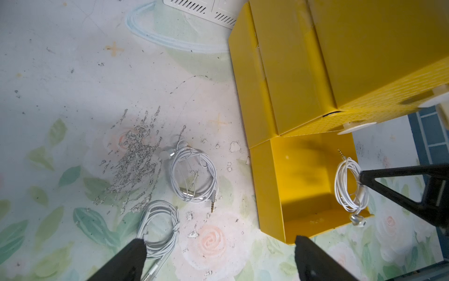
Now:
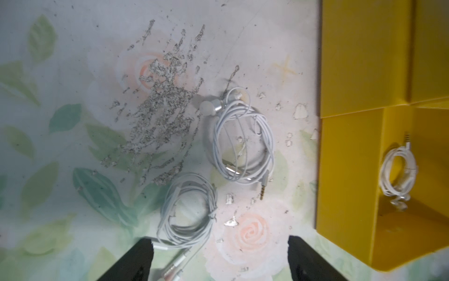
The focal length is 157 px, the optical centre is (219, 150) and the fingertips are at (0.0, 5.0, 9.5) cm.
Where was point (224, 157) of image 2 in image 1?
[181, 185]
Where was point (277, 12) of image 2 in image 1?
[207, 90]
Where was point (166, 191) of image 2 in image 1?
[140, 216]
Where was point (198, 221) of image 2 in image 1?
[166, 236]
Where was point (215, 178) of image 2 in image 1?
[177, 202]
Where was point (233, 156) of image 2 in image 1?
[188, 184]
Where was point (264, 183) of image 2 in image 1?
[213, 200]
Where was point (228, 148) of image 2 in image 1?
[184, 179]
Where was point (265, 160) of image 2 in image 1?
[211, 183]
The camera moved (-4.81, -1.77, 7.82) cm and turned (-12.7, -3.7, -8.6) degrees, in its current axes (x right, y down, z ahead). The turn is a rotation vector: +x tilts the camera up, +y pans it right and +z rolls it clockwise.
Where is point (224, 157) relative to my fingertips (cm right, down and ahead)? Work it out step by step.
Match in image 1: (181, 185)
Lens distortion: small
Without the rotation = (181, 185) rotated by (12.7, 3.7, 8.6) degrees = (190, 144)
Parallax in x = 190 − 224 = -34 px
Pixels from centre = 190 − 219 = -29 px
Depth = (focal length × move right − pixels from centre × move ahead) / parallax = (157 × (-4.81) − (-29) × 7.82) / (-34) = (-755.17 − (-226.78)) / (-34) = -528.39 / (-34) = 15.5 cm
Right of the camera = (x − centre x) × depth / focal length = (224 − 219) × 15.5 / 157 = 0.5 cm
Down from the camera = (y − centre y) × depth / focal length = (157 − 150) × 15.5 / 157 = 0.7 cm
Offset = (right, down, depth) − fingertips = (0.5, 0.7, 15.5) − (0.0, 5.0, 9.5) = (0.5, -4.3, 6.0) cm
Between the fingers? no
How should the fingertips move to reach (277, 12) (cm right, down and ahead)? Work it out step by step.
Match in image 1: (207, 90)
Lens distortion: small
Without the rotation = (207, 90) rotated by (12.7, 3.7, 8.6) degrees = (229, 45)
Parallax in x = 229 − 277 = -48 px
Pixels from centre = 229 − 219 = 10 px
Depth = (focal length × move right − pixels from centre × move ahead) / parallax = (157 × (-4.81) − 10 × 7.82) / (-48) = (-755.17 − 78.2) / (-48) = -833.37 / (-48) = 17.4 cm
Right of the camera ≈ 6.5 cm
Down from the camera ≈ -14.3 cm
Offset = (right, down, depth) − fingertips = (6.5, -14.3, 17.4) − (0.0, 5.0, 9.5) = (6.5, -19.3, 7.9) cm
Between the fingers? no
